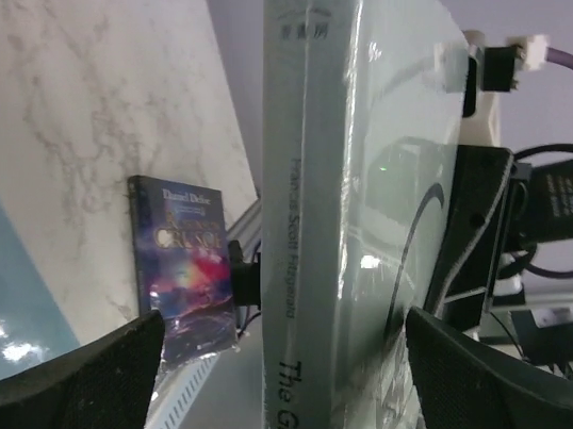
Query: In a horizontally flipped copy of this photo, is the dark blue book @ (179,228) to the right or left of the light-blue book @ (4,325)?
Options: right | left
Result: left
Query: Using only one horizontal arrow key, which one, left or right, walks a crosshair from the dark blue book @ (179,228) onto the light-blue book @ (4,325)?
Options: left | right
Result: left
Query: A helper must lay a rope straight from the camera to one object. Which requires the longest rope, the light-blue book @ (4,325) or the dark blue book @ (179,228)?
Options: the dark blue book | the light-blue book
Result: the dark blue book
